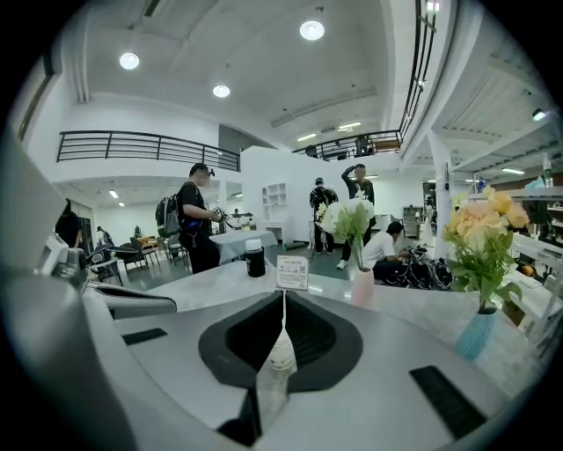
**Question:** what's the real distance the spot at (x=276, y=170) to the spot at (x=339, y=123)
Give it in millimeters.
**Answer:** Best guess: 3439 millimeters.

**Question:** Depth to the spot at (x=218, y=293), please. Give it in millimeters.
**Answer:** Estimated at 427 millimeters.

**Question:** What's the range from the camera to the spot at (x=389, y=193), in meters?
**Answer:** Depth: 3.795 meters.

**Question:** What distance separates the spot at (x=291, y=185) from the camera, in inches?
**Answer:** It's roughly 147.1 inches from the lens.

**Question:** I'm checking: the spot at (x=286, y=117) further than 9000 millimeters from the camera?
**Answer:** No

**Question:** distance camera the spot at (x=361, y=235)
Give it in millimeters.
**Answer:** That's 284 millimeters.

